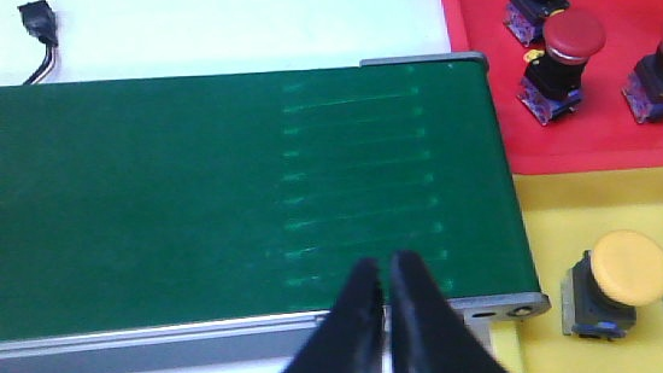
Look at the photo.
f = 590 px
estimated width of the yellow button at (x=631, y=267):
1.5 inches
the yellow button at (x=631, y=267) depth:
11.2 inches
